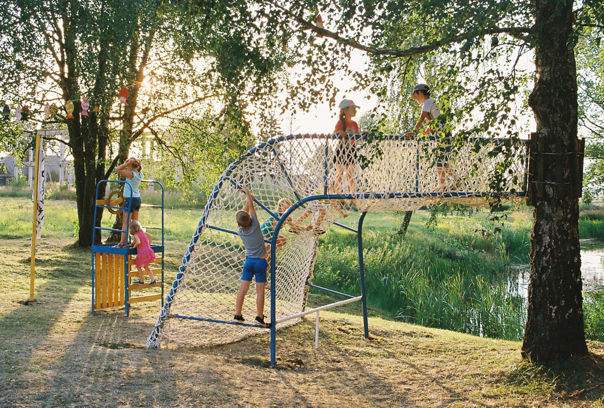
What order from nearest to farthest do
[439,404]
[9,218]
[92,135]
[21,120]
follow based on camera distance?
[439,404]
[21,120]
[92,135]
[9,218]

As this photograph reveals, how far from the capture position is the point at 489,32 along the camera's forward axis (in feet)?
14.5

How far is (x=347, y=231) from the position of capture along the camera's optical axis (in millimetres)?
18534

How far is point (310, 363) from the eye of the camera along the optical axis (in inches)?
216

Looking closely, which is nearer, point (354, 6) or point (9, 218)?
point (354, 6)

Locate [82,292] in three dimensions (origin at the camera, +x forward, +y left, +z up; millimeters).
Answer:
(8436, 3680, -1484)

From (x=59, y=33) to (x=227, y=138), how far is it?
8.20 metres

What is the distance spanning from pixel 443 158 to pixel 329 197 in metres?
1.19

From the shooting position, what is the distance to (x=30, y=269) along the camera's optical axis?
963 cm

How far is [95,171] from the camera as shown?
12096 mm

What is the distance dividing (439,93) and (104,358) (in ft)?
14.5

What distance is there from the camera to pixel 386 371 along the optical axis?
5.25 m

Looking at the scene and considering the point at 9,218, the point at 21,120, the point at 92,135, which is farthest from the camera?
the point at 9,218

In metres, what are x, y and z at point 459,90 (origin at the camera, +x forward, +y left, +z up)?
(4.34, -1.36, 0.98)

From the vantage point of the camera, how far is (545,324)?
4.95m

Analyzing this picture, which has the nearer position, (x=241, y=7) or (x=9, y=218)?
(x=241, y=7)

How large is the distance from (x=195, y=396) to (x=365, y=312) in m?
2.87

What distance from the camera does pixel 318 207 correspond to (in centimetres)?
557

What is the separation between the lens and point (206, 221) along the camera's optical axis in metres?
5.39

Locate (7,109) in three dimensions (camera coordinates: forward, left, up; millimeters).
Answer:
(7574, 4407, 1418)

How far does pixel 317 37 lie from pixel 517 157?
2.46 metres

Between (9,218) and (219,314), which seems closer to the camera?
(219,314)

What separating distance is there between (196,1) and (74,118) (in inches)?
313
